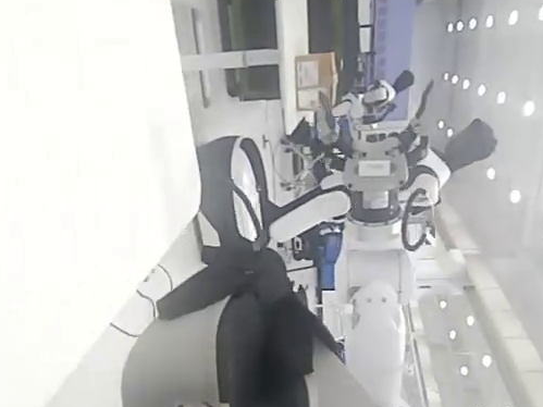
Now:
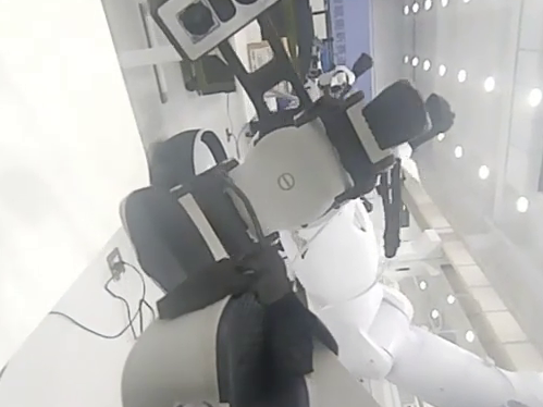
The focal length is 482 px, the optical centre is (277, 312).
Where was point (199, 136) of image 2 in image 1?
[238, 142]
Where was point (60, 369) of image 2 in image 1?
[82, 365]
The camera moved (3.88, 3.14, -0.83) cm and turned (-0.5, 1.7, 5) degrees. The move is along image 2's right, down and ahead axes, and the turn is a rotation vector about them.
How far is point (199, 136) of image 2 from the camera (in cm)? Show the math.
Match in image 1: (238, 142)
Lens distortion: small
With the camera's turn undone = (238, 142) rotated by (0.5, -1.7, -5) degrees = (208, 141)
Shift in x = 208 - 199 = 9 px, too small to triangulate
Depth by eye ≈ 246.6 cm
